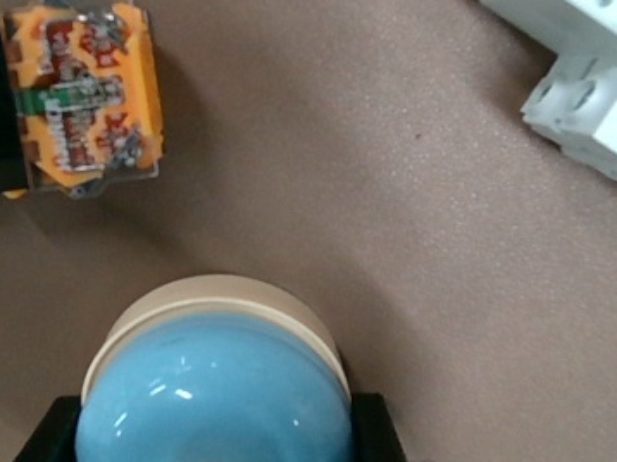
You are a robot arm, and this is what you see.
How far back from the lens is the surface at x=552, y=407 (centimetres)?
~16.6cm
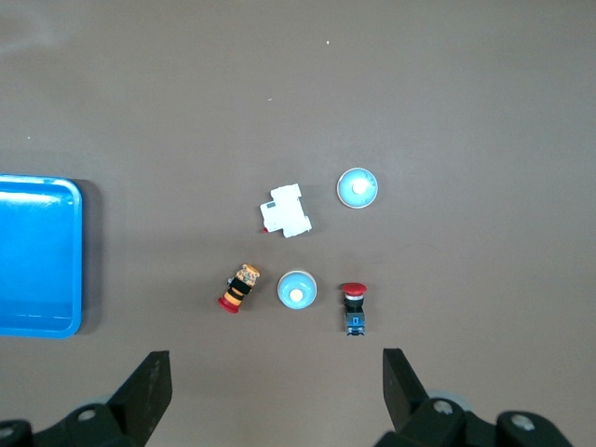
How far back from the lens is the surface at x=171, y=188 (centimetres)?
~59.2cm
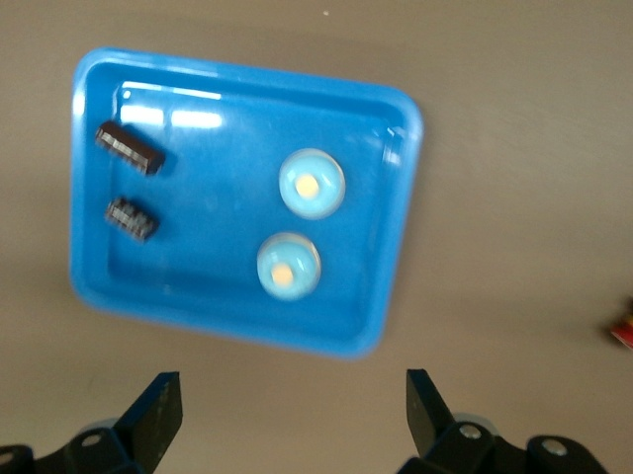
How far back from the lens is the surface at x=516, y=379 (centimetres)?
~40.7cm
